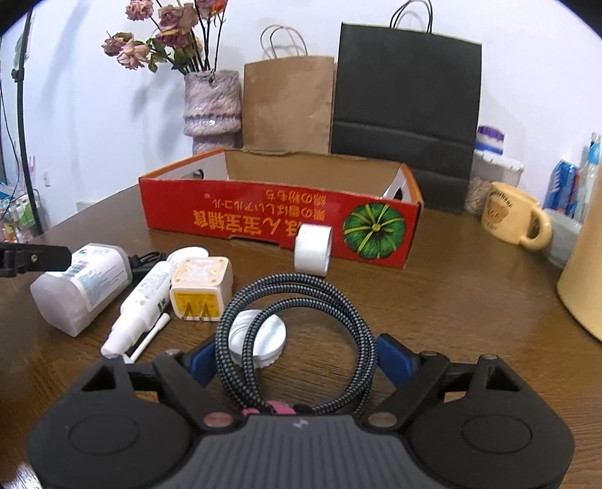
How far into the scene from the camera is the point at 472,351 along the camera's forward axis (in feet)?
0.592

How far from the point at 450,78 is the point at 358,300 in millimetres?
414

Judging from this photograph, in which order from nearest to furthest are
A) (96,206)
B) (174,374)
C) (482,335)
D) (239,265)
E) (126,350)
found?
1. (174,374)
2. (126,350)
3. (482,335)
4. (239,265)
5. (96,206)

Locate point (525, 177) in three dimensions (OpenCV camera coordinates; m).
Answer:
(0.502, -0.211, 0.453)

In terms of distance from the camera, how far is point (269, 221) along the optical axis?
28.3cm

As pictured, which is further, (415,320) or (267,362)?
(415,320)

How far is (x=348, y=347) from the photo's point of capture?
0.613 feet

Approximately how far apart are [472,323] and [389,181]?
305mm

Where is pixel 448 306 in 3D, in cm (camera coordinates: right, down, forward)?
(13.0, 3.2, 22.5)

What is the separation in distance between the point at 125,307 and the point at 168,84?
0.747 metres

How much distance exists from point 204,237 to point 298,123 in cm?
33.2

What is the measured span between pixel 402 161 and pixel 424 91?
137mm

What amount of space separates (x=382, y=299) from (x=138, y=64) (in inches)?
25.15

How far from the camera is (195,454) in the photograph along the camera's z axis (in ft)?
0.140

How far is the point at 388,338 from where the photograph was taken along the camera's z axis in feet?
0.407

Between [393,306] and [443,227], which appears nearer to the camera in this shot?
[393,306]

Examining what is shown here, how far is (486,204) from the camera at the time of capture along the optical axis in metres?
0.390

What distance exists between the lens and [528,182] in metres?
0.455

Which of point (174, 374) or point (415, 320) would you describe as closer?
point (174, 374)

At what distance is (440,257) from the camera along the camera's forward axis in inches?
11.84

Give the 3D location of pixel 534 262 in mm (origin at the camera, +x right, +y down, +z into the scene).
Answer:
(345, -13, 311)

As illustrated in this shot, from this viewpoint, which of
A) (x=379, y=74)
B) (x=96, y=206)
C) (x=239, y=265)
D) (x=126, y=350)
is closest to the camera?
(x=126, y=350)

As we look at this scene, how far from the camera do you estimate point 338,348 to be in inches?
7.27
